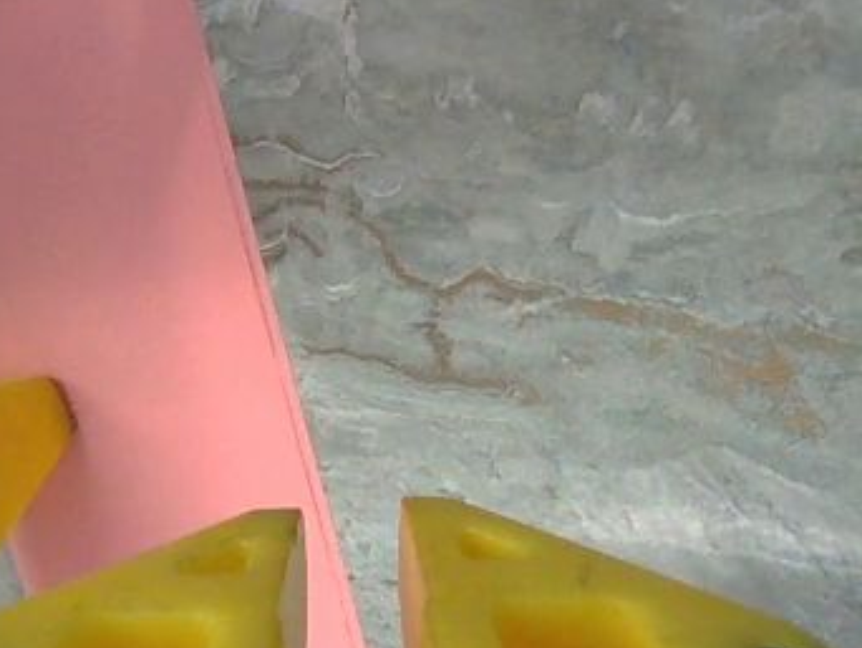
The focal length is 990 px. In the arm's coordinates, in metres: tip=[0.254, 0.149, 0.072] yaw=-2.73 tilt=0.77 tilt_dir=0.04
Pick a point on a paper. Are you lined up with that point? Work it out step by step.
Paper: pixel (41, 56)
Where the gripper would land if it went straight down: (634, 370)
Error right in the picture ≈ -0.131 m
Error up in the picture ≈ 0.040 m
Picture right, in the arm's axes = (cos(yaw), sin(yaw)) = (cos(-2.73), sin(-2.73)) = (-0.916, -0.400)
Picture up, in the arm's axes = (-sin(yaw), cos(yaw)) = (0.400, -0.916)
Move = error right * picture right + error up * picture up = -0.131 * (-0.916, -0.400) + 0.040 * (0.400, -0.916) = (0.136, 0.016) m
New position = tip + move = (0.254, 0.149) + (0.136, 0.016) = (0.390, 0.165) m
Distance to move = sqrt(0.136^2 + 0.016^2) = 0.137 m
Lined up (within 0.02 m)? 0.137 >= 0.02, so no
